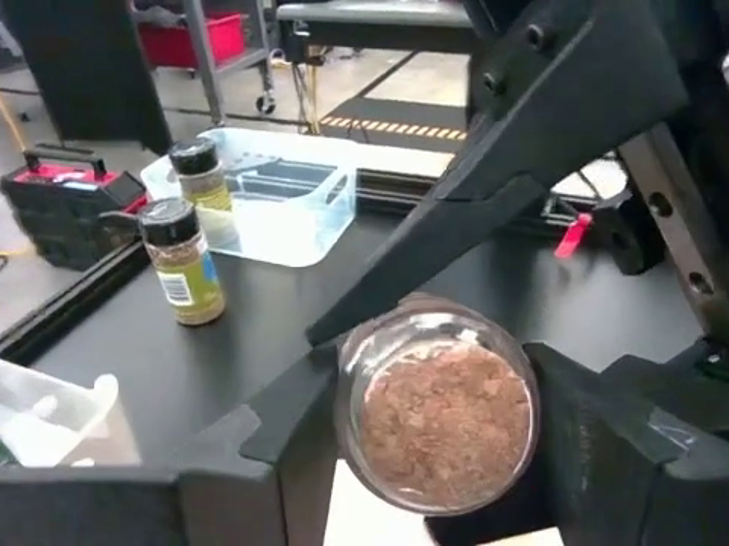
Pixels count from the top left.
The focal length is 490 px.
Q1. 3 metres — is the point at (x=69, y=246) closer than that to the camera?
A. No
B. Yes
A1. B

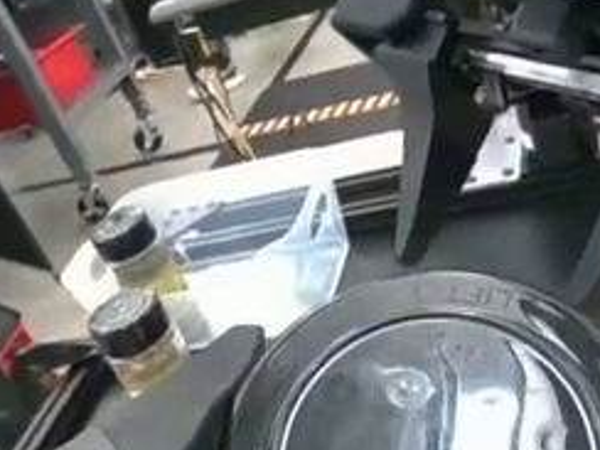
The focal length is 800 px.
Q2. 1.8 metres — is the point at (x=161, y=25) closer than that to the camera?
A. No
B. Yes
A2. B

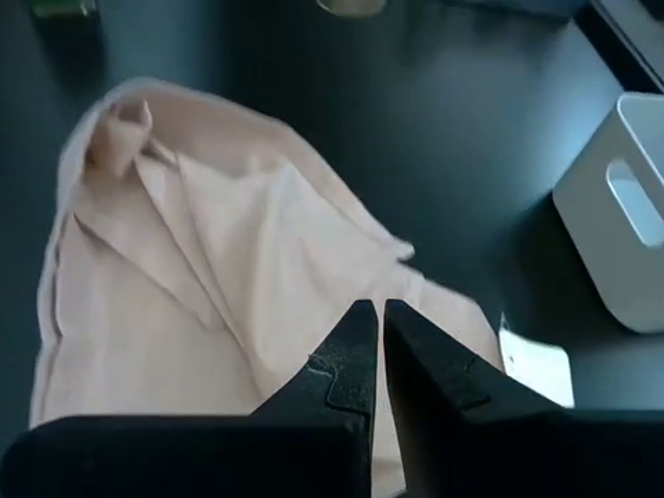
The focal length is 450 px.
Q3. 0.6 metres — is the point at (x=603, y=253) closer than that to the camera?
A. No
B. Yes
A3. B

